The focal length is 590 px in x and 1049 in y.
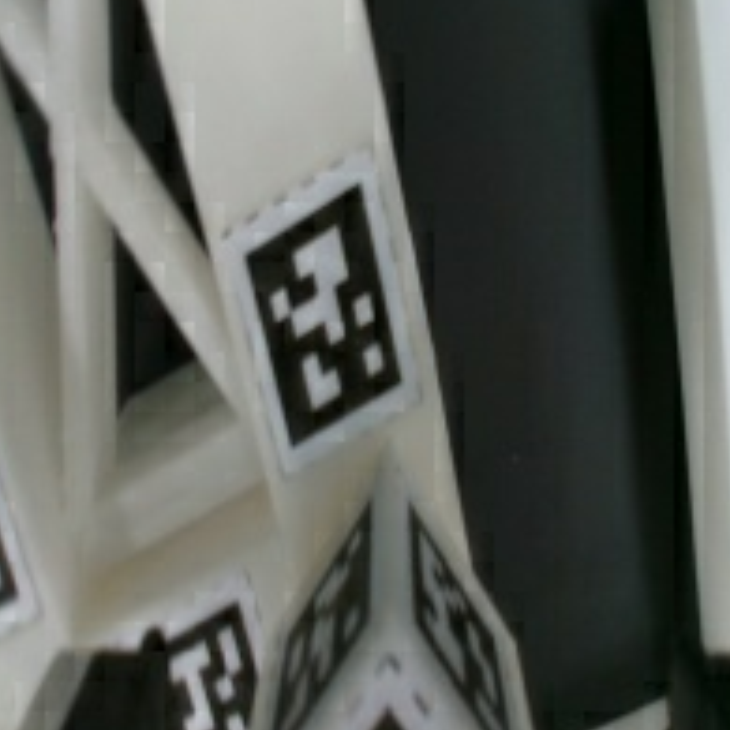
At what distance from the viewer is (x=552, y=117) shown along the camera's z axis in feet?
0.607

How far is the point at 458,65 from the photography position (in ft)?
0.600

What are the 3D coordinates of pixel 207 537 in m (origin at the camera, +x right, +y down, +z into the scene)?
(-0.029, 0.018, 0.111)

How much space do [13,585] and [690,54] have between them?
173mm

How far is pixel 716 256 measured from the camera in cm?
16.2

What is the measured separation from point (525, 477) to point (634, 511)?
40mm

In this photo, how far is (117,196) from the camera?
0.352ft

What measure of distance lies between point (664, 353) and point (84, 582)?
7.00 inches

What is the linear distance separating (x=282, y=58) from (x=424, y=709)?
0.191 ft

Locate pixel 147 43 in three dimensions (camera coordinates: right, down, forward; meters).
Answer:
(-0.065, -0.055, 0.182)

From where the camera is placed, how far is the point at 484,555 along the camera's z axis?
21.2 centimetres

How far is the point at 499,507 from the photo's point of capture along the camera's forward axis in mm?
209

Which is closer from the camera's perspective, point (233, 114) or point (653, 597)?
point (233, 114)

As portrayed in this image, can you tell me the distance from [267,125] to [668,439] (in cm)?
16.7

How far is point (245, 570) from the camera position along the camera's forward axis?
0.349 ft

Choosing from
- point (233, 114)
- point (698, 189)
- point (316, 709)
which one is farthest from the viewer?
point (698, 189)

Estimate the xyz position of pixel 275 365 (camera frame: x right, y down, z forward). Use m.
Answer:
(-0.015, 0.000, 0.100)

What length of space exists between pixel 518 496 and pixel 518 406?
0.063ft

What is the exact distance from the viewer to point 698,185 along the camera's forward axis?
16.6 cm

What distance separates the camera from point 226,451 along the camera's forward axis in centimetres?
11.1

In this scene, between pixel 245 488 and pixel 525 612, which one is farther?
pixel 525 612

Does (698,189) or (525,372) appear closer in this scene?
(698,189)

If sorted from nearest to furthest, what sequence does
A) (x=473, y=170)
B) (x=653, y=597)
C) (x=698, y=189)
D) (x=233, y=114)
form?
(x=233, y=114)
(x=698, y=189)
(x=473, y=170)
(x=653, y=597)
